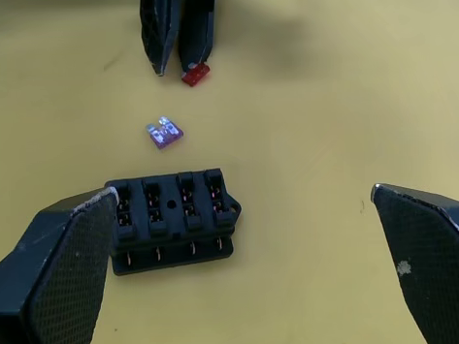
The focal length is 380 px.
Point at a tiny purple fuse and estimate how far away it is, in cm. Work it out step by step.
Pixel: (164, 135)
Endpoints: (151, 139), (174, 125)
Span in the image = sqrt((174 - 151)**2 + (139 - 125)**2) = 27 px
Actual span ~ 1.8 cm
Distance = focal length * actual span / span in the image = 380 * 1.8 / 27 = 25.3 cm
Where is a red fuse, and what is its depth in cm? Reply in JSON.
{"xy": [198, 72], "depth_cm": 26.4}
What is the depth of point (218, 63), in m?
0.279
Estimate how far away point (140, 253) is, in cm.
19.3
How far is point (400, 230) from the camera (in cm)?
9.2
